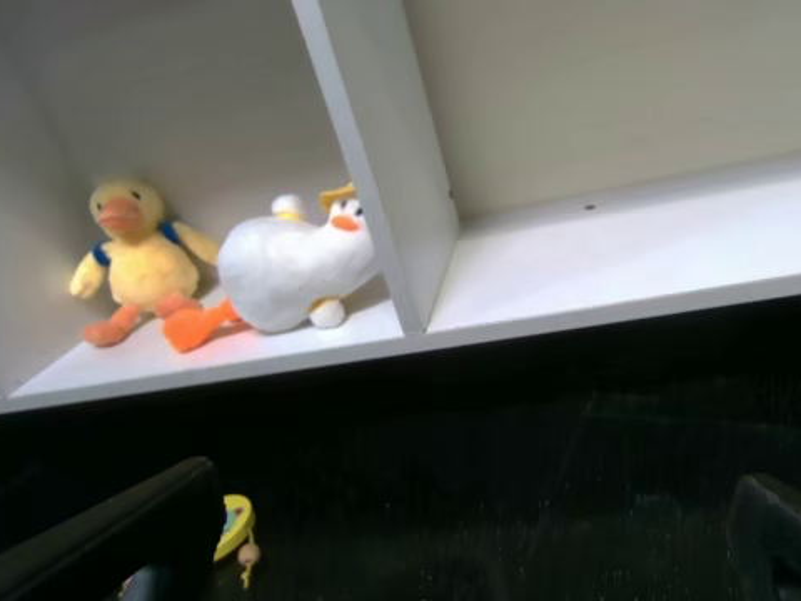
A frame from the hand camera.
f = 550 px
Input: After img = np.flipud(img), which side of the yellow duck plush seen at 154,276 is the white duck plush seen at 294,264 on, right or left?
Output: right
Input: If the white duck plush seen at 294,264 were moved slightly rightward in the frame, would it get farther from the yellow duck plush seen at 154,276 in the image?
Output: yes
